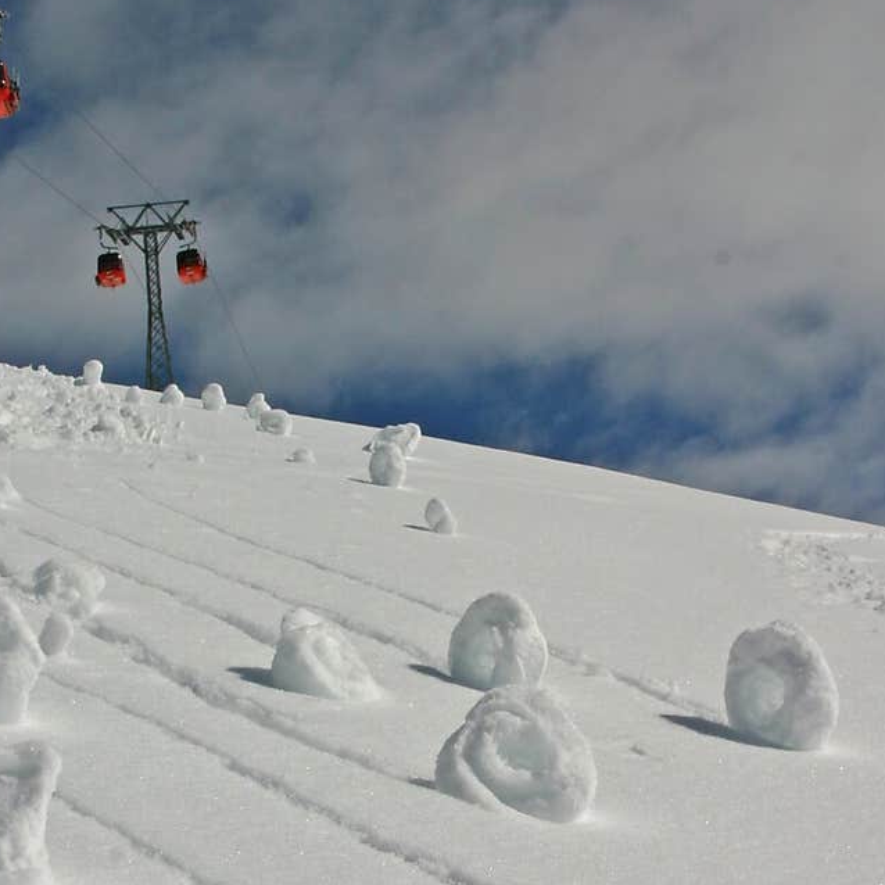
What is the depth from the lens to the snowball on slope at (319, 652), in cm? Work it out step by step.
Opposite edges: (271, 680), (375, 680)
Real span parallel to the image plane ≈ 33.2 cm
Span in the image = 375 - 271 = 104 px
Focal length ≈ 1310 px
Distance from the camera = focal length · real span / span in the image = 1310 · 33.2 / 104 = 418.2 cm
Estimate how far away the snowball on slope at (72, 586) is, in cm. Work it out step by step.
Opposite edges: (32, 574), (101, 602)
Real span parallel to the image plane ≈ 27.9 cm
Span in the image = √((101 - 32)² + (602 - 574)²) = 74 px
Distance from the camera = focal length · real span / span in the image = 1310 · 27.9 / 74 = 493.9 cm
